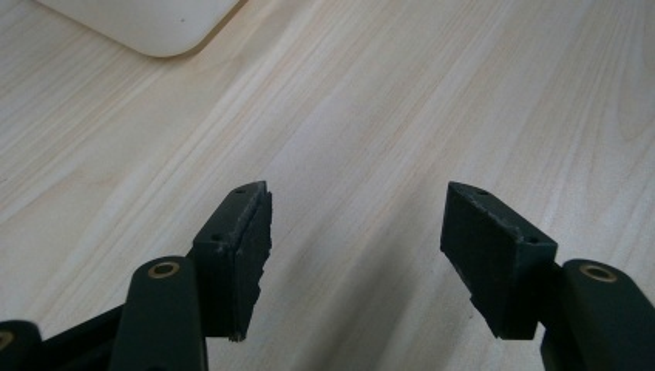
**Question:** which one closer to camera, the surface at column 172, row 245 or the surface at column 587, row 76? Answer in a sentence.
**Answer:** Between the surface at column 587, row 76 and the surface at column 172, row 245, the nearer to the camera turns out to be the surface at column 172, row 245.

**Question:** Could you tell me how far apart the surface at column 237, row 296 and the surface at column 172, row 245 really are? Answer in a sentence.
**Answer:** The 3D distance between the surface at column 237, row 296 and the surface at column 172, row 245 comes to 78 mm.

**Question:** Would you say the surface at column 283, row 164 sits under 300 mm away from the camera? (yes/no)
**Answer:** Yes

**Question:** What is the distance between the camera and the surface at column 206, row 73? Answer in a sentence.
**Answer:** Seen from the camera, the surface at column 206, row 73 lies at a depth of 163 mm.

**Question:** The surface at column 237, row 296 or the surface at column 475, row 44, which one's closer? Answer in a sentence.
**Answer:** In this photo, of the surface at column 475, row 44 and the surface at column 237, row 296, the one closer to the camera is the surface at column 237, row 296.

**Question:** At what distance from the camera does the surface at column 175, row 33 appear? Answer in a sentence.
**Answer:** The estimated depth of the surface at column 175, row 33 from the camera is 151 mm.

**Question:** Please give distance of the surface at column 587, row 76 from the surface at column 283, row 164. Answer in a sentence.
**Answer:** The actual distance between the surface at column 587, row 76 and the surface at column 283, row 164 is close to 146 mm.

